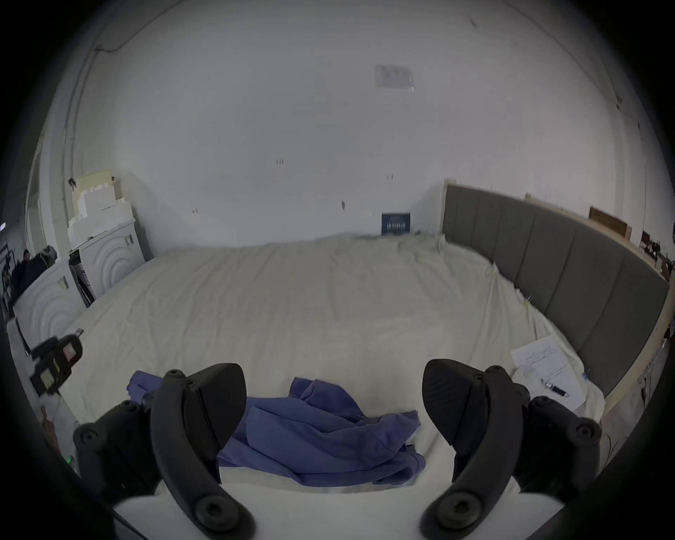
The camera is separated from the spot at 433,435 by 22 centimeters.
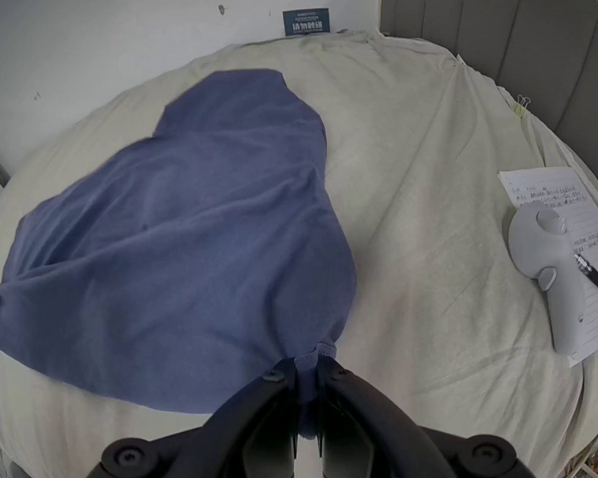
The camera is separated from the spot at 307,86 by 33 centimeters.
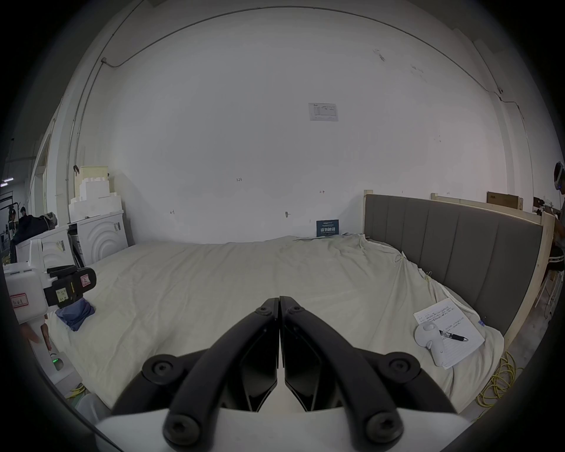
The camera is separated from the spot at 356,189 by 120 centimeters.
